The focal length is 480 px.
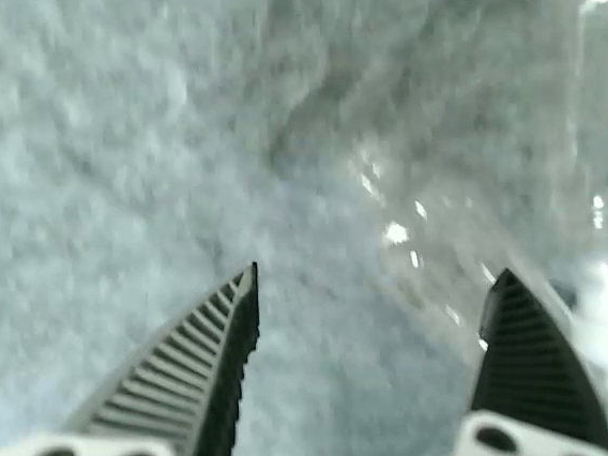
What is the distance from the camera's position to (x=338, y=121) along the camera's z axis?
14.9 centimetres

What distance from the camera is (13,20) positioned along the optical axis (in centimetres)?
14.5

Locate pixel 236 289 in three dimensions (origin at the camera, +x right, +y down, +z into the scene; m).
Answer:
(-0.017, 0.015, 0.118)

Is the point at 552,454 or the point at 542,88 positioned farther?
the point at 542,88

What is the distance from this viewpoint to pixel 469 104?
0.15 metres

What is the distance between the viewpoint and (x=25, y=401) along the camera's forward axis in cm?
19.3

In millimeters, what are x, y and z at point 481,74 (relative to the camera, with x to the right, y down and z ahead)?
(52, -45, 143)

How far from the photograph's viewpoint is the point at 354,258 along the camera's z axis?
0.16m

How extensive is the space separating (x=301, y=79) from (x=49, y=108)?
80mm

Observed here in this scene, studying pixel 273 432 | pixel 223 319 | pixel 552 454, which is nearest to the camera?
pixel 552 454

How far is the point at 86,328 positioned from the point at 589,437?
0.16 meters

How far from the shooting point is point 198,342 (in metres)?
0.10

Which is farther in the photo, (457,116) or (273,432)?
(273,432)

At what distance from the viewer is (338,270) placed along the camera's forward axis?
0.17 m

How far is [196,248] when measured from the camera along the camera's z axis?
166 millimetres

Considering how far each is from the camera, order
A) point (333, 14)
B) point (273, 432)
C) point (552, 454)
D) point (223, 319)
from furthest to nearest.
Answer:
point (273, 432) → point (333, 14) → point (223, 319) → point (552, 454)

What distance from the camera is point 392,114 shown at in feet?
0.48

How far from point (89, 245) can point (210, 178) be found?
0.164 ft

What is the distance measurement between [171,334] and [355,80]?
0.09 m

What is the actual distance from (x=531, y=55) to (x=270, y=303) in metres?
0.11

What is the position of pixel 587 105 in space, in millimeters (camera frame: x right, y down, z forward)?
(85, -37, 144)

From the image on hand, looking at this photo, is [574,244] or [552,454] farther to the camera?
[574,244]

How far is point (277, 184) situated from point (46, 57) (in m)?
0.08
